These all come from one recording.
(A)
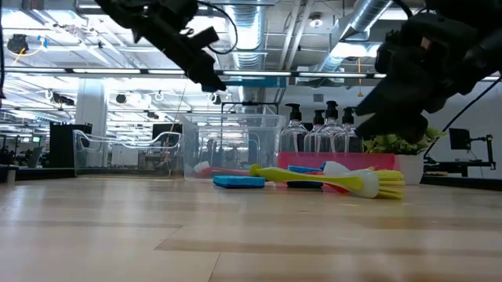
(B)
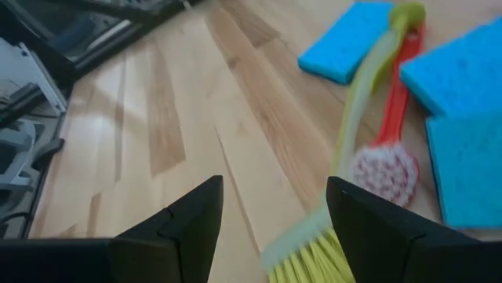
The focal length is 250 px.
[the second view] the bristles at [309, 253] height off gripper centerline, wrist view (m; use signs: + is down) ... +0.06
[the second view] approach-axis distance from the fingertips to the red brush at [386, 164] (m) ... 0.04
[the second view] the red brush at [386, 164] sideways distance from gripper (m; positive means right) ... +0.07
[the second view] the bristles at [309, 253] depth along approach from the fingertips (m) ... 0.02
